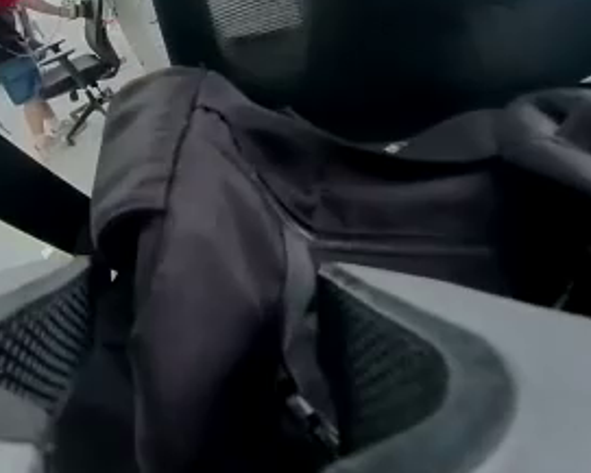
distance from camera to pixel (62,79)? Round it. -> 1.5 m
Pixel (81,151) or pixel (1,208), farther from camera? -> Pixel (81,151)
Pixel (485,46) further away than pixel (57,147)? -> Nope
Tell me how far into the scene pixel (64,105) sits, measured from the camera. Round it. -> 1.9 m
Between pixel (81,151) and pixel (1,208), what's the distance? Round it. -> 2.0 m
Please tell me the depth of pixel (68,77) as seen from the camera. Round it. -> 1.5 m
